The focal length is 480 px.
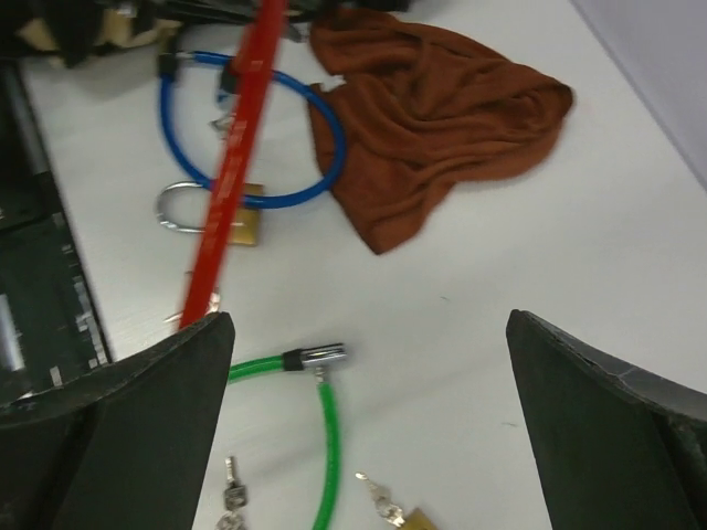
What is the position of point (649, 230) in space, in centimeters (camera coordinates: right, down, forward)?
(35.4, -4.2, 55.3)

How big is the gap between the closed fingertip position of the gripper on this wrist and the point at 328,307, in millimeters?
321

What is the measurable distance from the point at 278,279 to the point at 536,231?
29.1cm

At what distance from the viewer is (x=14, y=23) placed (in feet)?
1.512

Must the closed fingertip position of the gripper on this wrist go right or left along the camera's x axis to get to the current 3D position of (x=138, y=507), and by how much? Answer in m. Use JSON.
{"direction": "left", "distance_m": 0.046}

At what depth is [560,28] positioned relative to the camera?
655mm

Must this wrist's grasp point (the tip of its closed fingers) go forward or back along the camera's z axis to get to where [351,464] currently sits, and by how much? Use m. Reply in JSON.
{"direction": "forward", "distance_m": 0.271}

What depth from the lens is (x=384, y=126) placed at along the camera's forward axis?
1.715ft

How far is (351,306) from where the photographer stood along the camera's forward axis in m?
0.472

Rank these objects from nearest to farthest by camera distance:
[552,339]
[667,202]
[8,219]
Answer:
1. [552,339]
2. [8,219]
3. [667,202]

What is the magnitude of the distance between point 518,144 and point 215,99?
34.3 cm

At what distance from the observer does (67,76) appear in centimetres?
52.0

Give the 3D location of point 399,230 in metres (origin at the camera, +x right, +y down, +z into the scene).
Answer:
(0.049, -0.036, 0.498)

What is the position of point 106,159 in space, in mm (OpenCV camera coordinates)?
(-249, -107, 492)

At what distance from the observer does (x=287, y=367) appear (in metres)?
0.431

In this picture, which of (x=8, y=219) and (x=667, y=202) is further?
(x=667, y=202)

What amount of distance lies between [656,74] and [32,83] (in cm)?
76.3

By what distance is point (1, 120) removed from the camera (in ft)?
1.524

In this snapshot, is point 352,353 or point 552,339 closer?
point 552,339

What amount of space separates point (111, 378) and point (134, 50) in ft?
1.824

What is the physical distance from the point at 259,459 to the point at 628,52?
0.703 meters

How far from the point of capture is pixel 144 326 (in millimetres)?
440

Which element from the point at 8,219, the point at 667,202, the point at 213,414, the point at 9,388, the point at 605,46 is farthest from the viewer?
the point at 605,46

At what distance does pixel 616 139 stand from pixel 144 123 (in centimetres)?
56.6

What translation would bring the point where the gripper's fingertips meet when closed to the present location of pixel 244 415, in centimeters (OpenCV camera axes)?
(-10.1, 11.6, 27.5)

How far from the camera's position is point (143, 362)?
0.101 metres

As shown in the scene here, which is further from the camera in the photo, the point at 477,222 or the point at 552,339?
the point at 477,222
